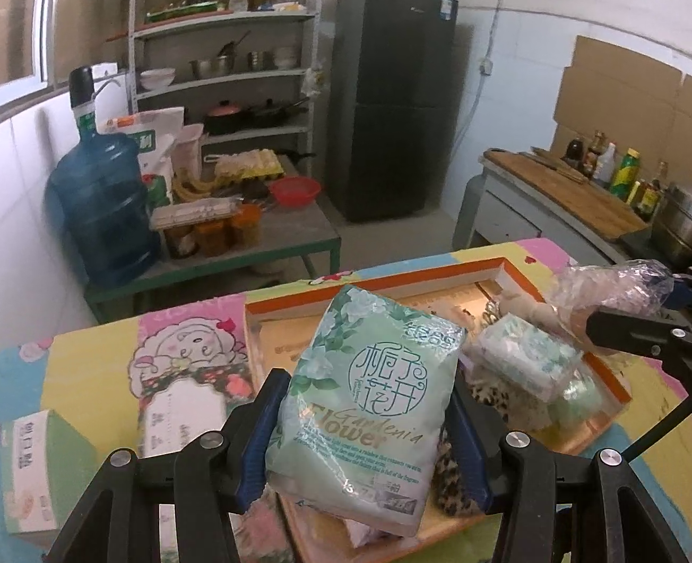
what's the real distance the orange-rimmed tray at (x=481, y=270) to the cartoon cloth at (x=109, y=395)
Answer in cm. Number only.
41.5
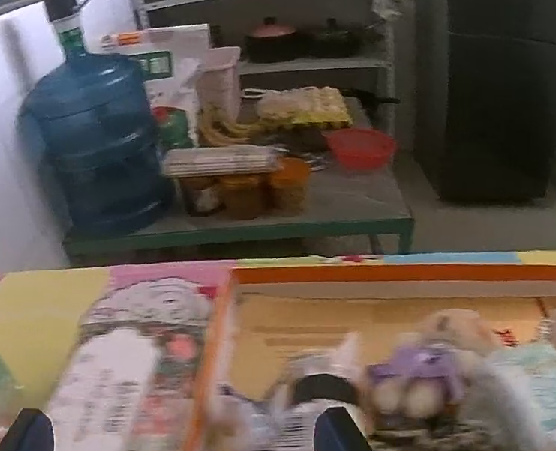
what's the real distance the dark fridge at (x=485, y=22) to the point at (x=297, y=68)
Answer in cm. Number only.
81.8
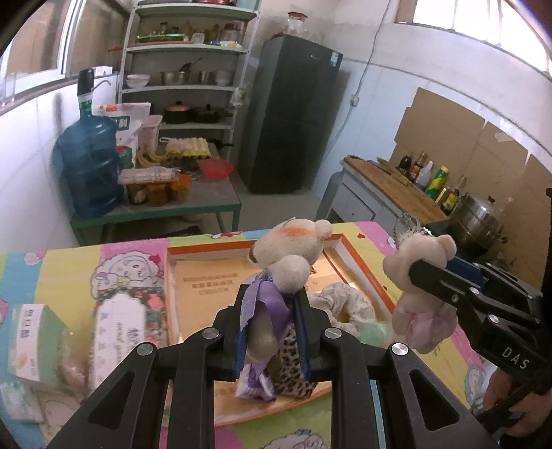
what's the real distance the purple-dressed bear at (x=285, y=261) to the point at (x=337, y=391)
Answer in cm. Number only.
7.0
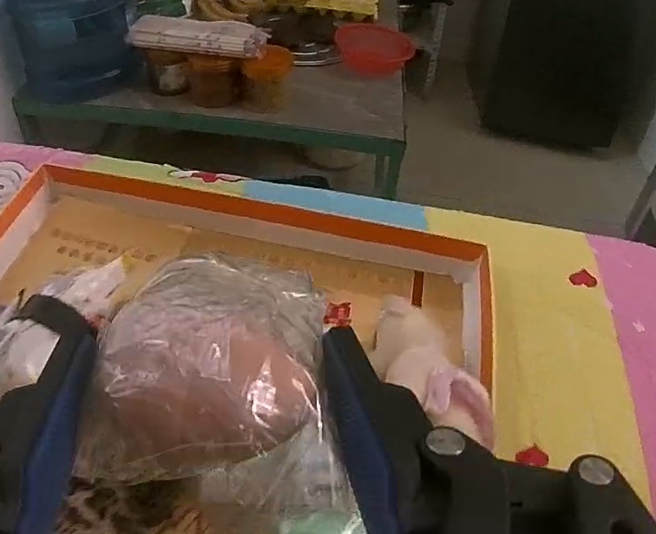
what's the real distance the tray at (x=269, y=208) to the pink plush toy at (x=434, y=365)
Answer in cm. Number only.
14.9
